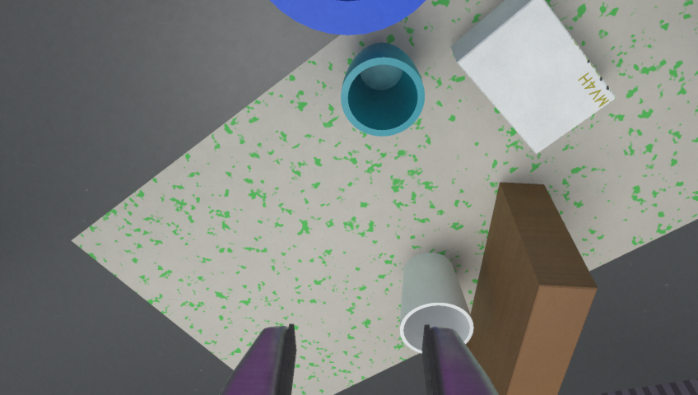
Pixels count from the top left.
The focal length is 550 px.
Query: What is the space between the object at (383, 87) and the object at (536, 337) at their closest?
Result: 3.9 inches
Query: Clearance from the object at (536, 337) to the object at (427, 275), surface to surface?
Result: 0.6 inches
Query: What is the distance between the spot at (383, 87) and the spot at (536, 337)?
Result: 7.2 inches
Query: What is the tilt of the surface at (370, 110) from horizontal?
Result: 83 degrees
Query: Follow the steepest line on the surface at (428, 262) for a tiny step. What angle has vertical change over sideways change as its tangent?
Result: 84 degrees
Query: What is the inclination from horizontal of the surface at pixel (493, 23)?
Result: 90 degrees
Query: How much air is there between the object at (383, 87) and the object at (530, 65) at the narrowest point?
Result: 0.9 inches
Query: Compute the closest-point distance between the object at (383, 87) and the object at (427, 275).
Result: 5.0 inches
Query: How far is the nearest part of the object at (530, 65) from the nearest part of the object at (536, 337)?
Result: 1.6 inches
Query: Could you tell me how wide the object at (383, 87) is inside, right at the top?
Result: 1.6 inches
